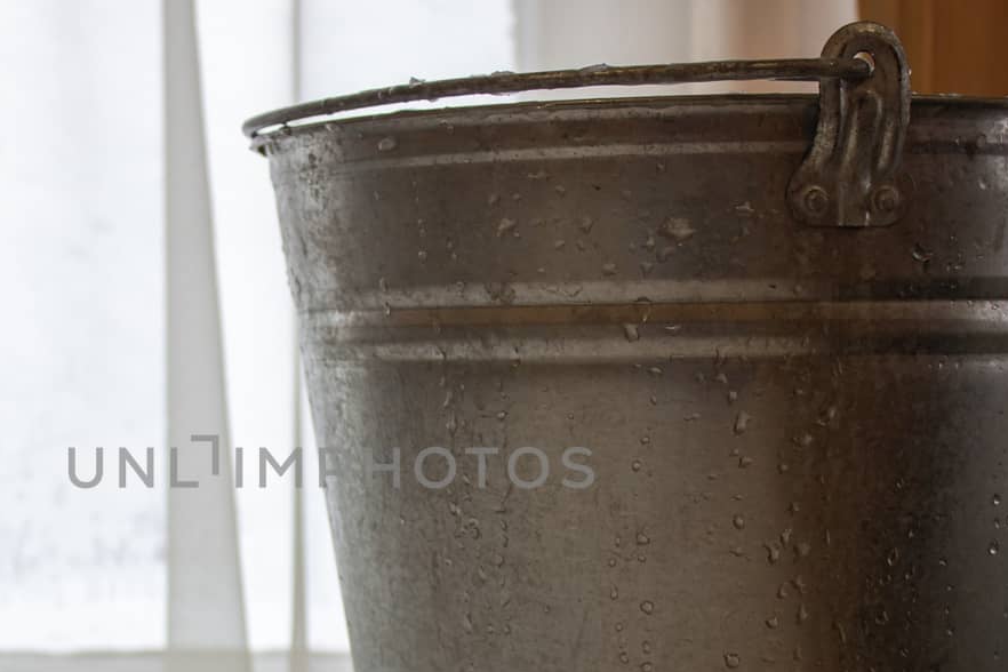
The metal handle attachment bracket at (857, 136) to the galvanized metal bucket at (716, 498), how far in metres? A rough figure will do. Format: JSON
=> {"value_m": 0.12}
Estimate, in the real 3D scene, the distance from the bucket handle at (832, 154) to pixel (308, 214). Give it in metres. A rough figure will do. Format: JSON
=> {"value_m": 0.18}
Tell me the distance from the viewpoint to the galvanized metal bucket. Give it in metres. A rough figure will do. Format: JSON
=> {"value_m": 0.80}
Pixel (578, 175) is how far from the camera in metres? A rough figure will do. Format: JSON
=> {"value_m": 0.80}
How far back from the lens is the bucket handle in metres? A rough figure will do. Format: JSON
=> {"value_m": 0.79}
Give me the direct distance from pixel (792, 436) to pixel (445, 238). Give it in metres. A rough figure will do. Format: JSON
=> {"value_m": 0.12}
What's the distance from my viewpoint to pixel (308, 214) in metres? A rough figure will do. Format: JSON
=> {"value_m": 0.87}
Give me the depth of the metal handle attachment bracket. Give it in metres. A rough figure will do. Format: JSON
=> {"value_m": 0.78}
